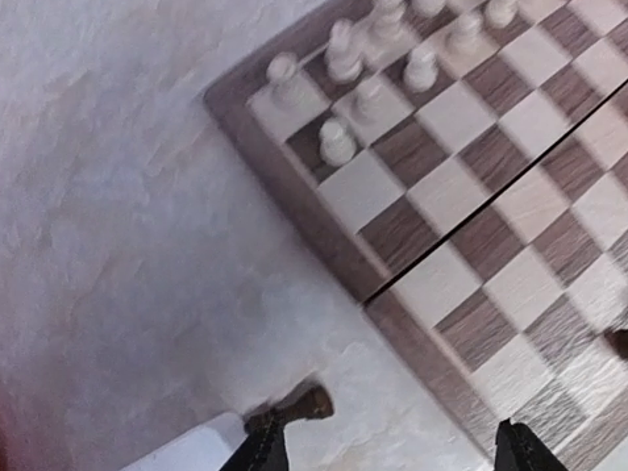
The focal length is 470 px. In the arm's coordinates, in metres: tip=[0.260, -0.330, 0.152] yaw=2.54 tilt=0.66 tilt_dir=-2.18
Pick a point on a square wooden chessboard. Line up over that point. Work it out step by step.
Square wooden chessboard: pixel (516, 204)
Spot straight below the gripper: (389, 372)
Offset right in the image ~ 0.065 m
Offset up in the image ~ 0.081 m
Image right, in the arm's axes = (cos(yaw), sin(yaw)) = (cos(2.54), sin(2.54)) = (-0.824, 0.566)
Image up, in the arm's axes = (-sin(yaw), cos(yaw)) = (-0.566, -0.824)
Move = offset right * image right + offset up * image up = 0.065 * (-0.824, 0.566) + 0.081 * (-0.566, -0.824) = (-0.099, -0.030) m
Target = tip + move = (0.260, -0.330) + (-0.099, -0.030) = (0.161, -0.360) m
Distance to move = sqrt((-0.099)**2 + (-0.030)**2) = 0.103 m
Lined up already (within 0.02 m)? 0.103 >= 0.02, so no
